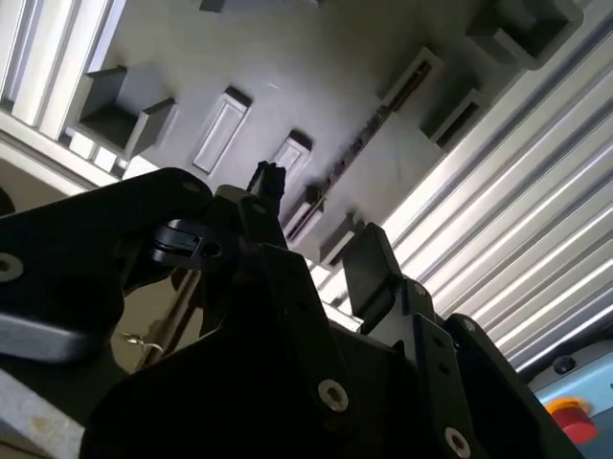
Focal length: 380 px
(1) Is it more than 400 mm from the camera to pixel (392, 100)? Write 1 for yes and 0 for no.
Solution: 0
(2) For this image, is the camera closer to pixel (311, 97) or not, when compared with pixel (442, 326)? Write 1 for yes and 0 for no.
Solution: 0
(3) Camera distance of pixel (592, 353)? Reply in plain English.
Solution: The depth is 299 mm.
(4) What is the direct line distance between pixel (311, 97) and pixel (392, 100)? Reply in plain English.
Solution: My estimate is 49 mm.
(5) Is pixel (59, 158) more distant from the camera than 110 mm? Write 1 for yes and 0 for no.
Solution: 1
